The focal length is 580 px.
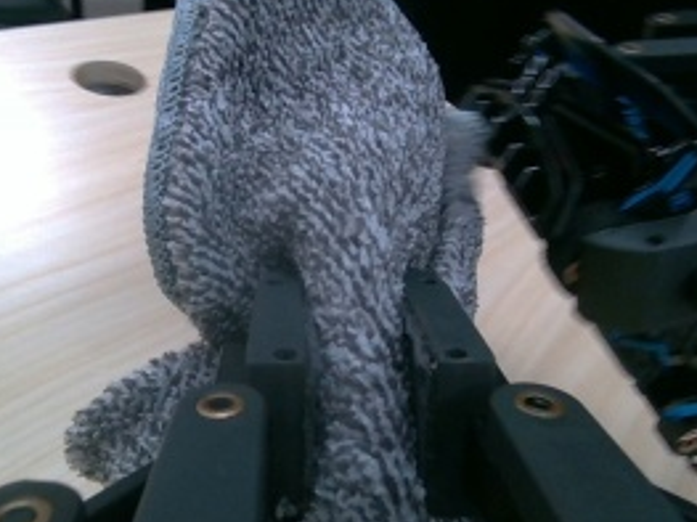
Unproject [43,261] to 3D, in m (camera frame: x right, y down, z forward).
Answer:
(-0.143, 0.000, 0.256)

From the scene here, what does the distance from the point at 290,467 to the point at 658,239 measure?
0.081 meters

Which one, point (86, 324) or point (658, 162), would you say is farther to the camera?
point (86, 324)

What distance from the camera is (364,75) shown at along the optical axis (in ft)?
0.369

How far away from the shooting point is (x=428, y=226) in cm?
12.3

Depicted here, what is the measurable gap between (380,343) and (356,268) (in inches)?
0.49

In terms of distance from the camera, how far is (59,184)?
0.297m

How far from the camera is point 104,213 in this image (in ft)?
0.956

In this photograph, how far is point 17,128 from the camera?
318mm

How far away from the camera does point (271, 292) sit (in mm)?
93

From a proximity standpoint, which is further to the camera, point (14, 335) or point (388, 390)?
point (14, 335)

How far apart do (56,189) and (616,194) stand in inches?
10.75

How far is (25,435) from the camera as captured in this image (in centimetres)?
19.7

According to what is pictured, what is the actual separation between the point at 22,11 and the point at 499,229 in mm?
896

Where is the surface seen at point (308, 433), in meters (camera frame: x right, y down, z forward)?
(-0.006, 0.024, 0.079)

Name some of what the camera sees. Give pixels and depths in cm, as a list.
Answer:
- grey terry cloth [314, 160]: 9.9 cm

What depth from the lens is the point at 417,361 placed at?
8.4 centimetres
